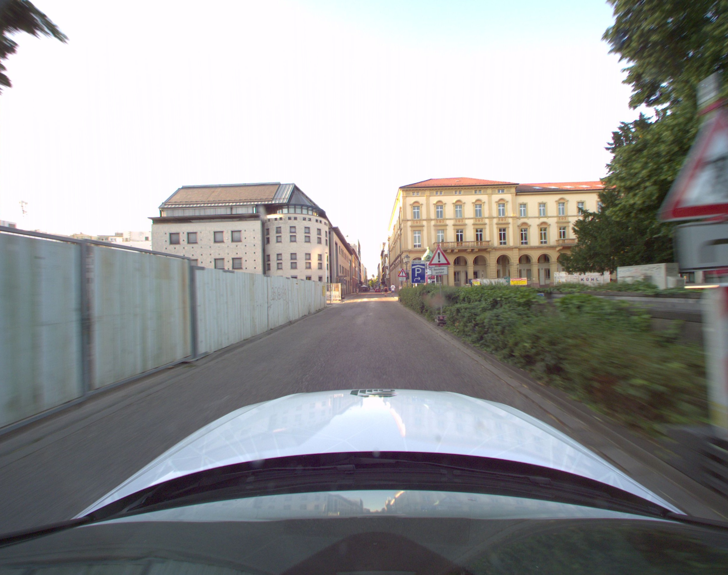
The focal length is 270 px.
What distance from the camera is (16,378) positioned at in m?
2.96

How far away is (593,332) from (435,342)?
14.1 feet

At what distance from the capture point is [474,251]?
44084mm

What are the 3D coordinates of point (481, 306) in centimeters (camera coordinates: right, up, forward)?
(311, -55, 752)

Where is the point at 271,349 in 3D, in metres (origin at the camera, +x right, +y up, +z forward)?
(-2.61, -1.68, 7.32)

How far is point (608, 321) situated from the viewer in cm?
375

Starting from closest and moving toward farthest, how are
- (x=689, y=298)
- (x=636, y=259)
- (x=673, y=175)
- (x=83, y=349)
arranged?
(x=673, y=175) → (x=83, y=349) → (x=689, y=298) → (x=636, y=259)

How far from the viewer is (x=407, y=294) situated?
56.5 feet

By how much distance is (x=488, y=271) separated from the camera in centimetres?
4503

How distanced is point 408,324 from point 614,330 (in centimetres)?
806

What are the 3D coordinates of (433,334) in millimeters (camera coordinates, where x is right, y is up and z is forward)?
(2117, -1567, 8971)

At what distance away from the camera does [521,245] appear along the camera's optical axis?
1785 inches

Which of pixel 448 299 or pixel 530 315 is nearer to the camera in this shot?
pixel 530 315

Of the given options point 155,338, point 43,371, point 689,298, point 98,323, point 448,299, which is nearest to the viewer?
point 43,371

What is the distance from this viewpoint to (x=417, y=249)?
4488cm

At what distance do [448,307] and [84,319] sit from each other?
9.53 m

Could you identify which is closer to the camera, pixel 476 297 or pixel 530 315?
pixel 530 315

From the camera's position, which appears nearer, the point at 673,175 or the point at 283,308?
the point at 673,175

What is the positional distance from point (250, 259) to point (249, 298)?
100 ft

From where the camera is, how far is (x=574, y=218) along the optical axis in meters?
45.3

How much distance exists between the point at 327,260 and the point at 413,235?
48.8 feet

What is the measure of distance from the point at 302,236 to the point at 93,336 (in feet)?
114

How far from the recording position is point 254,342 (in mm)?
8337
